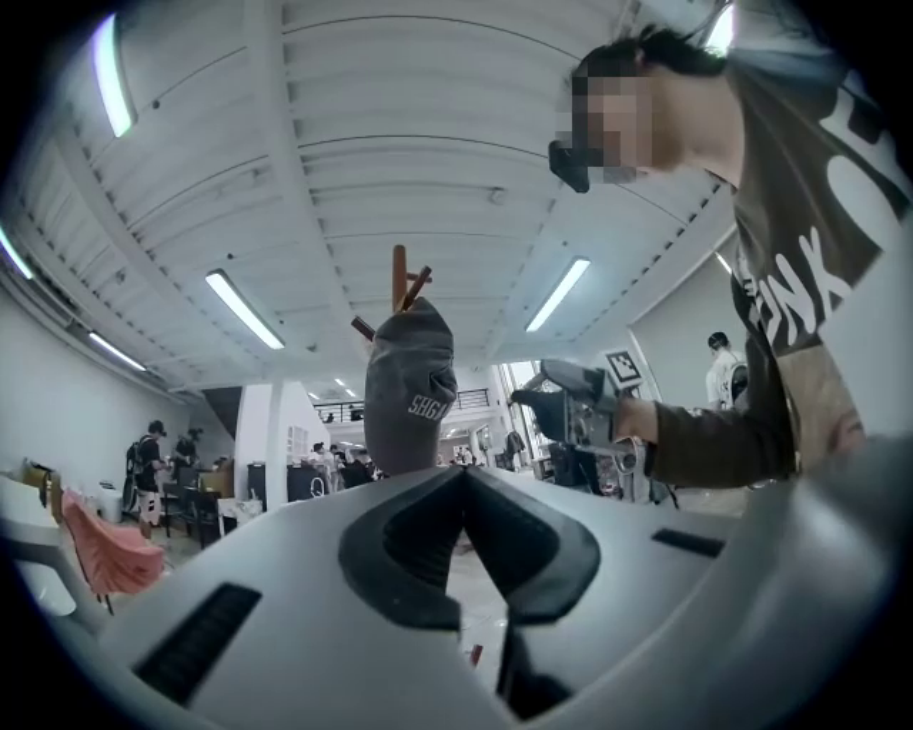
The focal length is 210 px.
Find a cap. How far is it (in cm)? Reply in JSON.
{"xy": [410, 385], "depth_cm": 25.2}
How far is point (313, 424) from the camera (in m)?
4.801
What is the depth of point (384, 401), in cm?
25.9
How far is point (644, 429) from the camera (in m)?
0.240
